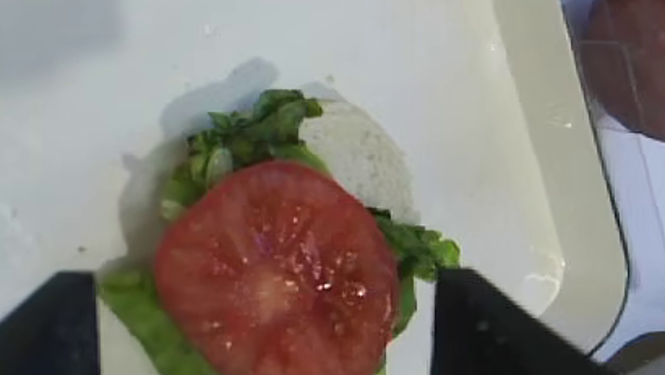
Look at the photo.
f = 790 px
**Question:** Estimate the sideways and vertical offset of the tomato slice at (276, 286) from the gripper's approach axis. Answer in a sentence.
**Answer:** The gripper should go 0.4 centimeters to the right and 5.3 centimeters down.

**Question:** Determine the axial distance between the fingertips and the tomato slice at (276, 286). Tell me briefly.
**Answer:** Looks like 9.7 centimeters.

